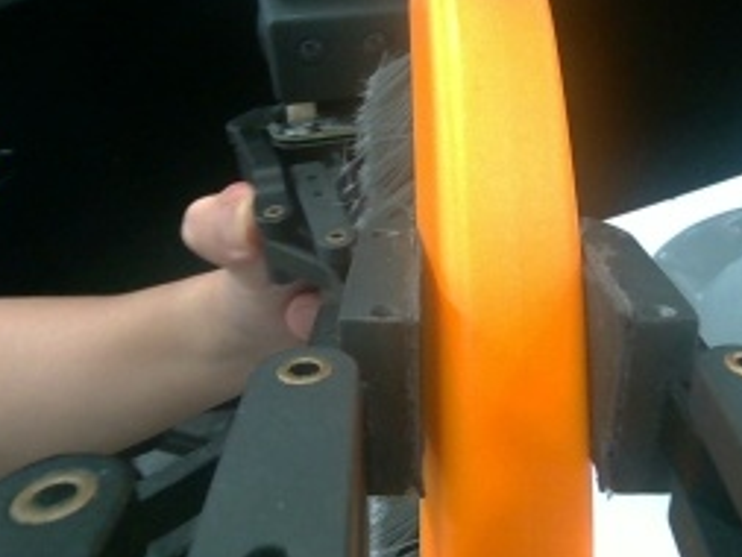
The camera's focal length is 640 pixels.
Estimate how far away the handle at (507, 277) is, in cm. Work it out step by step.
True size ~ 2.2 cm
Opposite edges: (425, 280), (583, 276)
Size in the image = sqrt((583 - 425)**2 + (280 - 276)**2) = 158 px
Depth = focal length * true size / size in the image = 640 * 2.2 / 158 = 8.9 cm
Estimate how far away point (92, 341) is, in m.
0.322
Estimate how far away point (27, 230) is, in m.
1.029
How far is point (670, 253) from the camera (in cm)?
37.4
